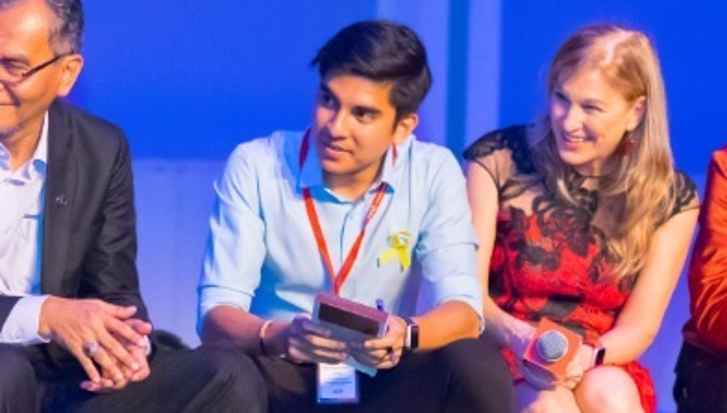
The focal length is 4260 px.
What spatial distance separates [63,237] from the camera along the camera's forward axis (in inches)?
282

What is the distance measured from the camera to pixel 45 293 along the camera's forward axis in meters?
7.17

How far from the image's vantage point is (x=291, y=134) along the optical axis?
7767mm

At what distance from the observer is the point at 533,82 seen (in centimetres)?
1285

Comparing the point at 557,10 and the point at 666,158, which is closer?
the point at 666,158

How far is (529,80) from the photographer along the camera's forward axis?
42.1ft

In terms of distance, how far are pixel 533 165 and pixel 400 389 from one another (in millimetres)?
684

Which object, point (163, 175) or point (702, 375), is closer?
point (702, 375)

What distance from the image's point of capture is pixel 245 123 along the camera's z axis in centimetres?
1249

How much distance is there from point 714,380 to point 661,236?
0.92 ft

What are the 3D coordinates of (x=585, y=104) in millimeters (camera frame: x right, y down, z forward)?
(392, -180, 7551)

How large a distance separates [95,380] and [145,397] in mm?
137

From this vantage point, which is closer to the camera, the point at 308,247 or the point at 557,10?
the point at 308,247

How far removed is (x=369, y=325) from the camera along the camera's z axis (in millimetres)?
6975

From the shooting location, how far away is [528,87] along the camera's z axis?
12844mm

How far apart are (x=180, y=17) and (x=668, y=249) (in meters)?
4.75

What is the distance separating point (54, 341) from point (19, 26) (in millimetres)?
517

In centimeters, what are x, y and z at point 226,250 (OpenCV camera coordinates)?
(-24, 8, 751)

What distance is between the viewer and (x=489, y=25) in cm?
1219

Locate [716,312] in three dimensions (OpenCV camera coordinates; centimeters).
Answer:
(64, 19, 768)

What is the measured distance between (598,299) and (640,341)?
0.15 m
